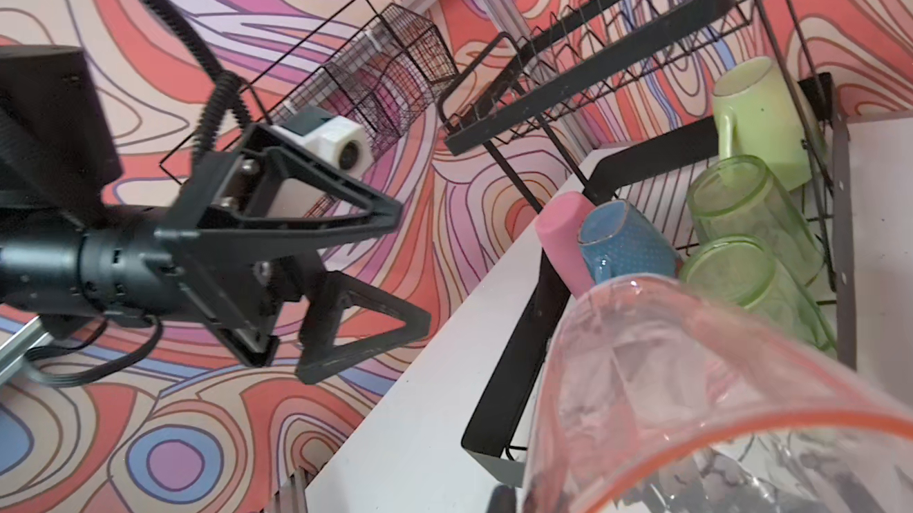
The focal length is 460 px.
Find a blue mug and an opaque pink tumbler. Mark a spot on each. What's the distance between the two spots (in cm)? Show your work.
Blue mug: at (624, 246), depth ≈ 38.2 cm
Opaque pink tumbler: at (569, 208), depth ≈ 46.0 cm
Difference in the image plane ≈ 5.1 cm
Depth difference = 46.0 - 38.2 = 7.8 cm
Straight-line distance = √(difference in the image plane² + depth difference²) = √(5.1² + 7.8²) = 9.3 cm
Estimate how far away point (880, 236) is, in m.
0.38
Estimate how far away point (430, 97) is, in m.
0.76
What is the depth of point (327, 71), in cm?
66.7
